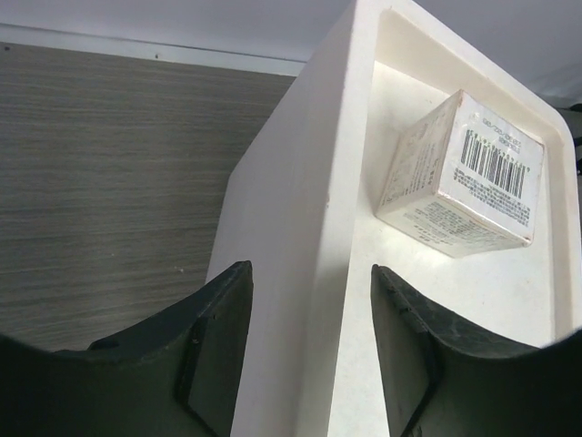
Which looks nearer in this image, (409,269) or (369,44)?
(369,44)

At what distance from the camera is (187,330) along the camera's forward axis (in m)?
0.08

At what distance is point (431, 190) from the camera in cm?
16.1

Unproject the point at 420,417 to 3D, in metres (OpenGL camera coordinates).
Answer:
(0.025, -0.038, -0.073)

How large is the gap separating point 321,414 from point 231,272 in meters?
0.05

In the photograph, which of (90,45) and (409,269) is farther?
(90,45)

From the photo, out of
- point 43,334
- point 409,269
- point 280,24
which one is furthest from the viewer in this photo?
point 280,24

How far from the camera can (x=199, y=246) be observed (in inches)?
15.85

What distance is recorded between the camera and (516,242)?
0.563 feet

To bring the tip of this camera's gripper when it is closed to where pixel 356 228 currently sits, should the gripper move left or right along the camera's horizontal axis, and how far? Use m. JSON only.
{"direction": "right", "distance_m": 0.025}

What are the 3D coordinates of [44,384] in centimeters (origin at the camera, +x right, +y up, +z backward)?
(-2.5, -1.7, -4.1)

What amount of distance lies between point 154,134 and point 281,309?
0.32 metres

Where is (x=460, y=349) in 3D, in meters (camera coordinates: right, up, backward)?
(0.027, -0.021, -0.061)

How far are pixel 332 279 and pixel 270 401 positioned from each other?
48mm

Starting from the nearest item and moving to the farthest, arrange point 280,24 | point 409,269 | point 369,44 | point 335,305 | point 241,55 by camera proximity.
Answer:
point 335,305
point 369,44
point 409,269
point 280,24
point 241,55

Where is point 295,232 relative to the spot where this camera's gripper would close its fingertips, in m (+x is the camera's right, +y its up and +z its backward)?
(-0.005, 0.013, -0.015)

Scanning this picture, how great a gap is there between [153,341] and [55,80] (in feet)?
1.32

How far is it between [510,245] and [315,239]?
0.10 metres

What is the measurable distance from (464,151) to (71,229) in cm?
34.0

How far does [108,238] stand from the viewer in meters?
0.38

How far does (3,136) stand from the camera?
0.36m

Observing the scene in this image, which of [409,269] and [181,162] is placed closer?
[409,269]

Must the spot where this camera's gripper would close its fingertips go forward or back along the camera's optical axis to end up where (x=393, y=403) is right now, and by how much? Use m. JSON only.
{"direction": "back", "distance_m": 0.051}

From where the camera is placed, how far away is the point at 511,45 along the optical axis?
52.1 centimetres

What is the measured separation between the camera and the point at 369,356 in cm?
17.8

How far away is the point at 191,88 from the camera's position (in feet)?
1.43

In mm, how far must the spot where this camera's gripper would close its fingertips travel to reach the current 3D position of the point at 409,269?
74
